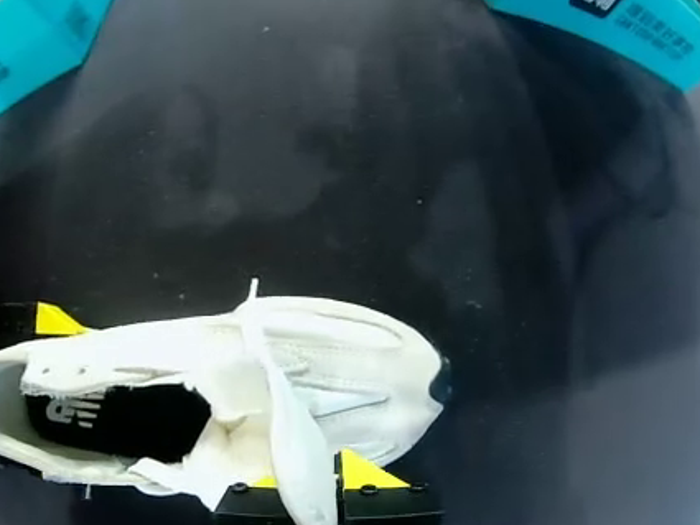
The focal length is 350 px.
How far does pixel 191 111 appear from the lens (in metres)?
0.228

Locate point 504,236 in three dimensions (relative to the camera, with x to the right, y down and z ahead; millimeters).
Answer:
(105, -21, 221)

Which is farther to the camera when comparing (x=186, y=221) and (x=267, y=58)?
(x=267, y=58)

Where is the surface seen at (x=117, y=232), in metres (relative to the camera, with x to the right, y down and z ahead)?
(-0.166, -0.029, 0.210)

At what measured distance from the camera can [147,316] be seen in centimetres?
20.1

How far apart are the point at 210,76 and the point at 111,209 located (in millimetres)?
129

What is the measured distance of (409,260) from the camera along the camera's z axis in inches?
8.44

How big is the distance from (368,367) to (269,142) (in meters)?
0.166

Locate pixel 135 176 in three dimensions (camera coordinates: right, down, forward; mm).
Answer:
(-156, -71, 218)

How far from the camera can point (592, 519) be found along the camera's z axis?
0.186 m

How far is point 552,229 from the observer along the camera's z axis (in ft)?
0.736

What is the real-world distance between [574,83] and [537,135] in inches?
4.08

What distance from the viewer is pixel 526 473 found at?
193mm

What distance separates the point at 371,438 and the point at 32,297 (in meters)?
0.289

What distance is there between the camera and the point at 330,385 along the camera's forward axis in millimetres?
132

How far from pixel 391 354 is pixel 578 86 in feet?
1.055

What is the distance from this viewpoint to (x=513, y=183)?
0.228 m

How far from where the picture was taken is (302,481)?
0.074m

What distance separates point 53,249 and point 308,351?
241 mm

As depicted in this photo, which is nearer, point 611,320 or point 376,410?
point 376,410
